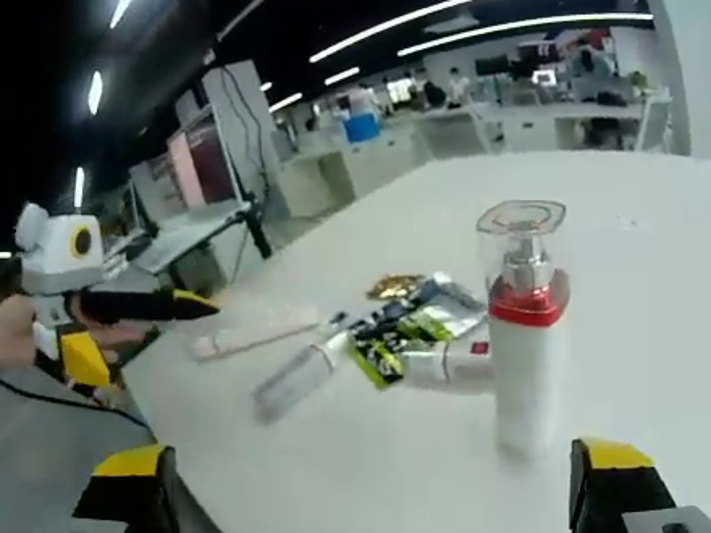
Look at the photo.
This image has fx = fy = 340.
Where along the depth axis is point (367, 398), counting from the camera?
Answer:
About 11.6 inches
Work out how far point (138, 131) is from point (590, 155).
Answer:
About 49.9 inches
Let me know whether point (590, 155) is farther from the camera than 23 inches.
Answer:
Yes
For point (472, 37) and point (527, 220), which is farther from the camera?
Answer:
Point (472, 37)
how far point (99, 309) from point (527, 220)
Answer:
About 13.1 inches
